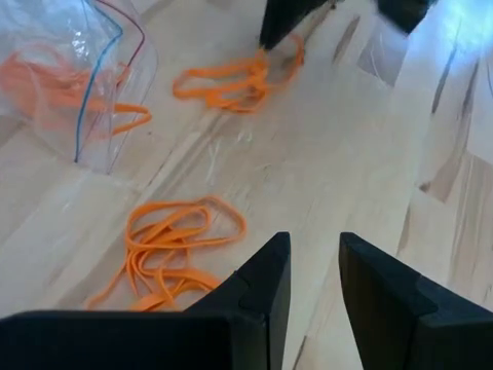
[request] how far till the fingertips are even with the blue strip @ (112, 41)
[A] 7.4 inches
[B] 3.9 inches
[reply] [A]
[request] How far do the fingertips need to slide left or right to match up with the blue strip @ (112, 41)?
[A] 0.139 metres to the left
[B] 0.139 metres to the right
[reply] [A]
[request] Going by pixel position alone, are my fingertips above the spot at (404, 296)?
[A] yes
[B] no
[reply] [A]
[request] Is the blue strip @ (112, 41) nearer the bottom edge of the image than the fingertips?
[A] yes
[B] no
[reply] [B]
